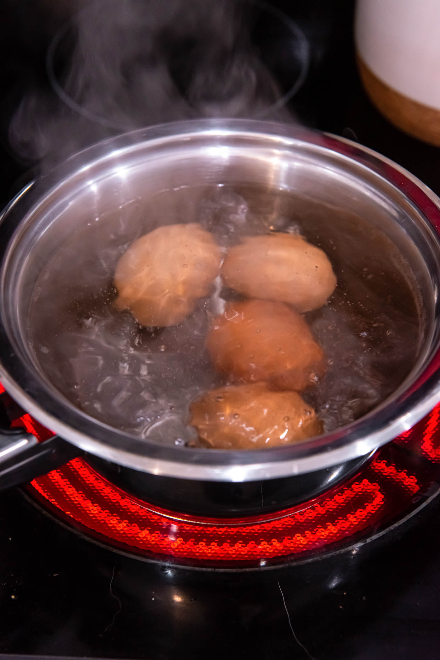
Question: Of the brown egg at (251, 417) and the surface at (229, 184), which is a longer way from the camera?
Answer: The surface at (229, 184).

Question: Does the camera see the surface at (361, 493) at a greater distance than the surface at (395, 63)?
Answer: No.

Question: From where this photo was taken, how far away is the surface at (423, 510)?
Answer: Roughly 37.6 cm.

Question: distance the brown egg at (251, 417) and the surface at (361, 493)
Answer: Roughly 7.4 cm.

